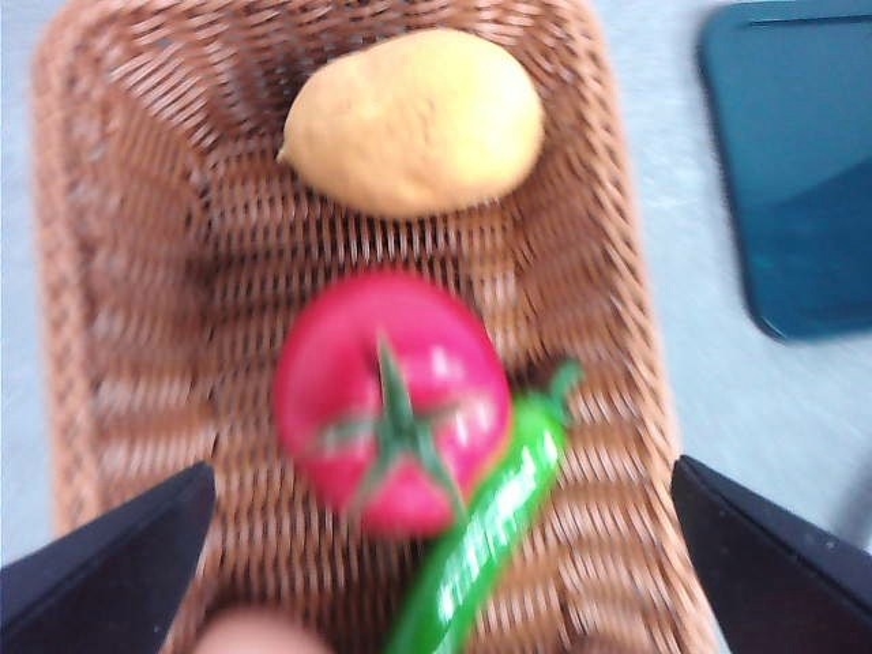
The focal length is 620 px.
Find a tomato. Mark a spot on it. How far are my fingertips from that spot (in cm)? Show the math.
Where the fingertips would meet: pixel (451, 476), depth ≈ 12.3 cm
Tomato: pixel (391, 401), depth ≈ 18.0 cm
Forward = object depth - fingertip depth = 18.0 - 12.3 = 5.7 cm
Right of the fingertips ≈ -1.7 cm
Down from the fingertips ≈ -0.8 cm
Straight-line distance = √(forward² + right² + down²) = √(5.7² + (-1.7)² + (-0.8)²) = 6.0 cm
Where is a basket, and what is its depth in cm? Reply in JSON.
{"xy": [185, 245], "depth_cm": 24.4}
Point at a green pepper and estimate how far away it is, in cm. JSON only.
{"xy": [461, 568], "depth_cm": 22.0}
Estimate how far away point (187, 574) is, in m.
0.112
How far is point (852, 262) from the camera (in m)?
0.290
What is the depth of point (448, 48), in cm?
20.6
